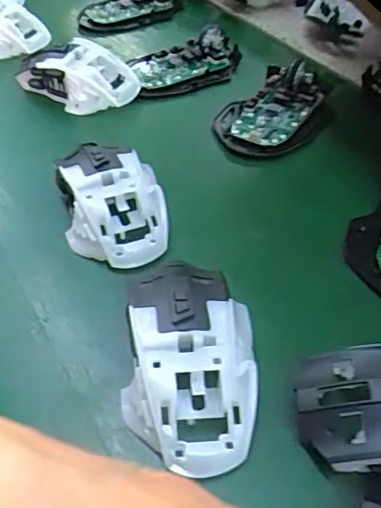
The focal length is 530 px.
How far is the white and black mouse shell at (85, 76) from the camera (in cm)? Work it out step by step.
Edges: (34, 54), (127, 104)
Actual span ≈ 9.2 cm
Span in the image = √((127 - 34)² + (104 - 54)²) = 106 px
Distance from the camera = focal length · actual span / span in the image = 530 · 9.2 / 106 = 46.0 cm
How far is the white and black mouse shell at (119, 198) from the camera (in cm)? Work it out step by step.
Edges: (113, 147), (113, 268)
Actual span ≈ 7.9 cm
Span in the image = 268 - 147 = 121 px
Distance from the camera = focal length · actual span / span in the image = 530 · 7.9 / 121 = 34.6 cm
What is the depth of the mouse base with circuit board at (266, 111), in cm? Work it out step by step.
Edges: (232, 153), (317, 75)
Actual span ≈ 9.2 cm
Span in the image = √((317 - 232)² + (153 - 75)²) = 115 px
Distance from the camera = focal length · actual span / span in the image = 530 · 9.2 / 115 = 42.4 cm
